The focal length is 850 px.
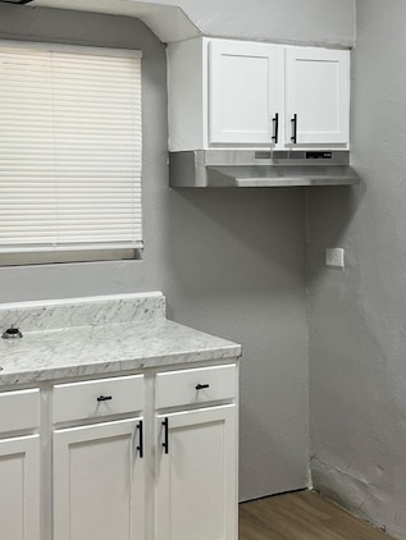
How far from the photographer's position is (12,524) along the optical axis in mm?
2721

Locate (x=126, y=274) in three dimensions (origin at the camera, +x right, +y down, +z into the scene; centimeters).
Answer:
(-33, 2, 357)

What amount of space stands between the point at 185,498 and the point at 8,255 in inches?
45.5

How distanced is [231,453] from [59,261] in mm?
1027

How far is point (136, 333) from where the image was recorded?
11.0 ft

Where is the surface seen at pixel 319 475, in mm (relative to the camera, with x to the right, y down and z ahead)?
(549, 969, 4070)

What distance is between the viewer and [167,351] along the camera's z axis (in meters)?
3.00

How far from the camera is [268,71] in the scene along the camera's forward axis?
11.2 feet

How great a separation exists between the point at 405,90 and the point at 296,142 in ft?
1.58

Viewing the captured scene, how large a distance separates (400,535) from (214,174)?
5.50 feet

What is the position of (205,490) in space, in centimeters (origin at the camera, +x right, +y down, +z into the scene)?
(1, 80, 310)

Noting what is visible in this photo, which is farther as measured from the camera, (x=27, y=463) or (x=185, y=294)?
(x=185, y=294)

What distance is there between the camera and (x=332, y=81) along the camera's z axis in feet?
11.8

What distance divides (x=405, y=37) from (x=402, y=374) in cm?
137

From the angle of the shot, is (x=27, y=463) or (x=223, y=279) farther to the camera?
(x=223, y=279)

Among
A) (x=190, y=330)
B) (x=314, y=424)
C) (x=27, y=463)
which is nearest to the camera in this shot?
(x=27, y=463)

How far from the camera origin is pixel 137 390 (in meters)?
2.92

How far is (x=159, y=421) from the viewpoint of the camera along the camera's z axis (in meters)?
2.98

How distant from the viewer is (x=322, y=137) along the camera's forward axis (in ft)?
11.7

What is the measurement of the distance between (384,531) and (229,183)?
1617mm

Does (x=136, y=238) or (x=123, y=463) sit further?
(x=136, y=238)

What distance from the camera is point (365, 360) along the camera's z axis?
12.2ft

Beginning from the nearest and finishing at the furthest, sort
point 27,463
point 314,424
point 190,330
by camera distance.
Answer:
point 27,463
point 190,330
point 314,424
